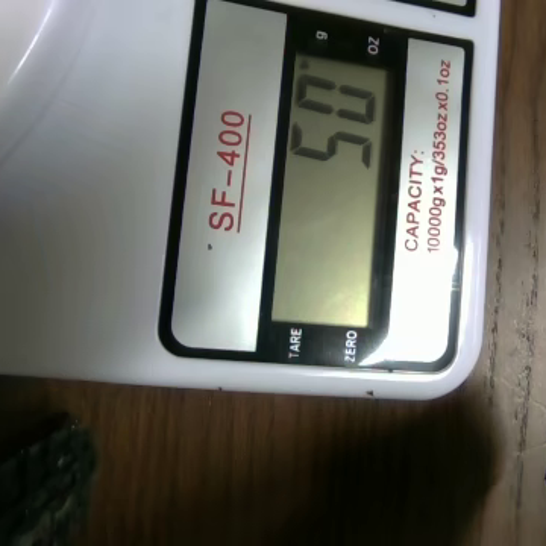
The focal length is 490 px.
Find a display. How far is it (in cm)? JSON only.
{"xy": [338, 106], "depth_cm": 9.7}
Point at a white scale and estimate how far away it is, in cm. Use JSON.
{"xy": [166, 182], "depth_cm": 9.0}
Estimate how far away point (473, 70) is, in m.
0.10
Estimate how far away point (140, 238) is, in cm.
8.8
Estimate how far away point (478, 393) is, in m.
0.11
